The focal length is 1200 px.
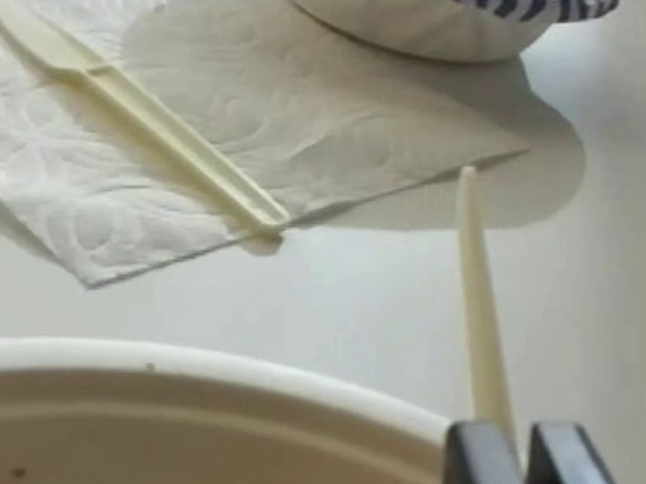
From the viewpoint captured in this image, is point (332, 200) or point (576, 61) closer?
point (332, 200)

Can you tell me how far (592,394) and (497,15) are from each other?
0.167 meters

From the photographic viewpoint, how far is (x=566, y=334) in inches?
11.76

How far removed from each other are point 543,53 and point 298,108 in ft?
0.491

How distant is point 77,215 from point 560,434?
15.3 centimetres

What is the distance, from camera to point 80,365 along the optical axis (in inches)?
7.56

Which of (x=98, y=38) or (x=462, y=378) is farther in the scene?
(x=98, y=38)

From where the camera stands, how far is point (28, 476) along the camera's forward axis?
7.42 inches

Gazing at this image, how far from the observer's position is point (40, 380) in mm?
188

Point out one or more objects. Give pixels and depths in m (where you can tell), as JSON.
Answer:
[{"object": "knife", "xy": [156, 131], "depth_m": 0.323}, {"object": "fork", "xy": [483, 296]}]

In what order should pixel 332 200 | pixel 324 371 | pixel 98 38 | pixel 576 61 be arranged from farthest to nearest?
pixel 576 61 > pixel 98 38 > pixel 332 200 > pixel 324 371

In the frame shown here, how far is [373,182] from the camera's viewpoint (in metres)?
0.342

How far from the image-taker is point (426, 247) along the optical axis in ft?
1.045

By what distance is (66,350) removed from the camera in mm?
195

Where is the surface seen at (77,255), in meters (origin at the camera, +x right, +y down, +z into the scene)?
(-0.055, 0.003, 0.269)

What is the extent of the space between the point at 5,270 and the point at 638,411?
147mm

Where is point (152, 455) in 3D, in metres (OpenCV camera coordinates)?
(-0.028, 0.036, 0.197)

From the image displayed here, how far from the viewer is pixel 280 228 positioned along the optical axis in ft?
0.990
